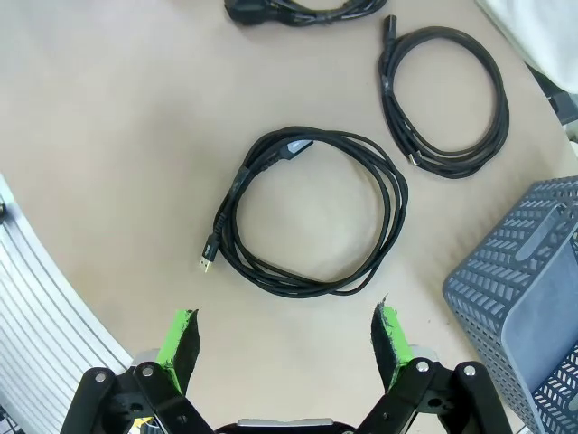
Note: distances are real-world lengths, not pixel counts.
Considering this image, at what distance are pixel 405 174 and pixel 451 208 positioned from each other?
2.55 inches

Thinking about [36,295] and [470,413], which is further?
[36,295]

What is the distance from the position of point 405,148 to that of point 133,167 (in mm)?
272

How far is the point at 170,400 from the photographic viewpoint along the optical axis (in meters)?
0.079

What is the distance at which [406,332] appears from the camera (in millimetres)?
328

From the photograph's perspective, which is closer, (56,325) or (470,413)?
(470,413)

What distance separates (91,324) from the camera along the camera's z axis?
46.0 centimetres

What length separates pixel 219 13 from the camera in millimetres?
289

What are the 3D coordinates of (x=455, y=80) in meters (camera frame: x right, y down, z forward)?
(0.185, -0.158, 0.304)

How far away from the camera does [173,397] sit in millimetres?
80

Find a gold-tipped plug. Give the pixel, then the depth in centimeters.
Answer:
(208, 262), 29.5 centimeters

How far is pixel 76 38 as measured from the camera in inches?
11.08

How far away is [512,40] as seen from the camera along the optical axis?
295mm

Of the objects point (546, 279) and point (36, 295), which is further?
point (36, 295)

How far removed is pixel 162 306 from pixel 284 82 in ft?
0.842

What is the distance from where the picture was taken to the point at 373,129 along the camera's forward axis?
30.7cm

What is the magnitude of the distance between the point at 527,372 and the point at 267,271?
0.397m

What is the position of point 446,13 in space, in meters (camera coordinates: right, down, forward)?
(0.187, -0.249, 0.296)
